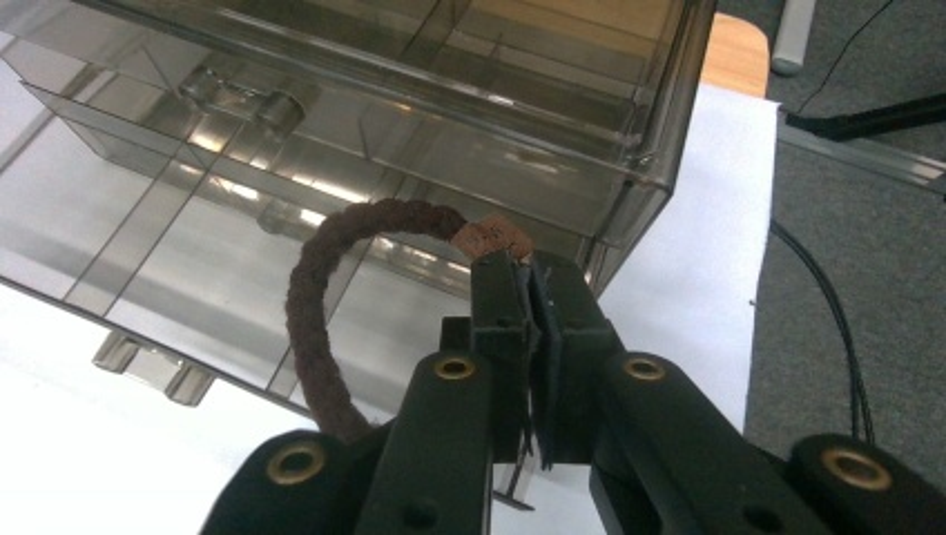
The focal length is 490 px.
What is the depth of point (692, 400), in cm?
6.4
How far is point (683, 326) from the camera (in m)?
0.20
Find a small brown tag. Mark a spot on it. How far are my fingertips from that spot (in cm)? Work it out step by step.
Where the fingertips would meet: pixel (510, 295), depth ≈ 11.2 cm
Small brown tag: pixel (487, 237), depth ≈ 9.3 cm
Ahead = object depth - fingertip depth = 9.3 - 11.2 = -1.9 cm
Right of the fingertips ≈ -0.6 cm
Down from the fingertips ≈ -1.2 cm
Total distance = sqrt(ahead^2 + right^2 + down^2) = sqrt((-1.9)^2 + (-0.6)^2 + (-1.2)^2) = 2.3 cm
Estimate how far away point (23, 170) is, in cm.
22.8
